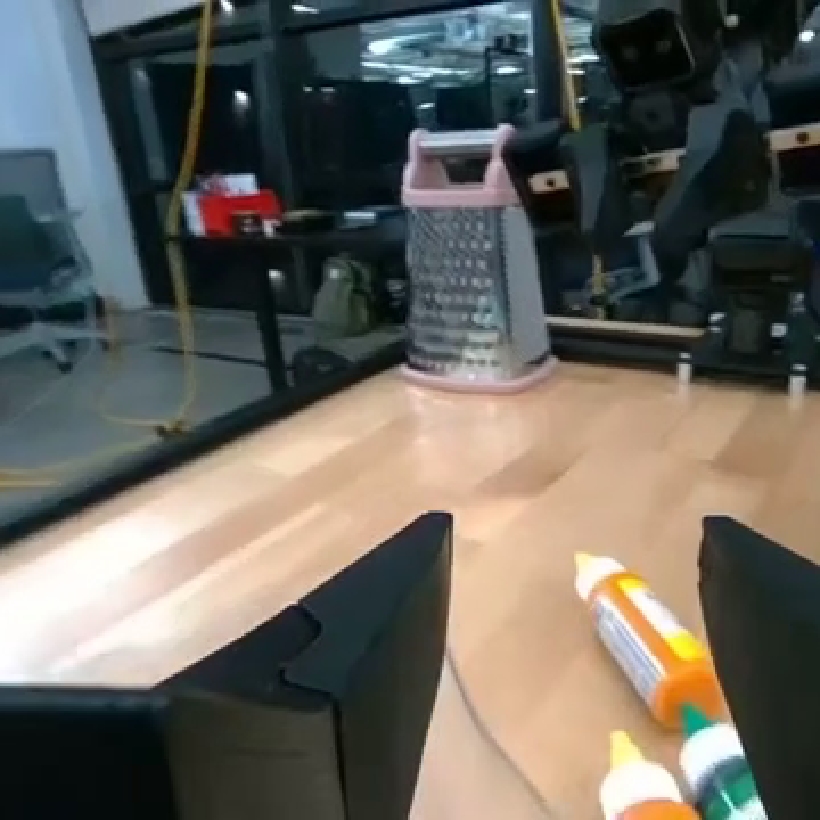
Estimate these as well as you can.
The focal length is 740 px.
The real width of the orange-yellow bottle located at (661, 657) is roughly 3.1 cm.
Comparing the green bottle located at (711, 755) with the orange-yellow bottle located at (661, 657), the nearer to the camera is the green bottle.
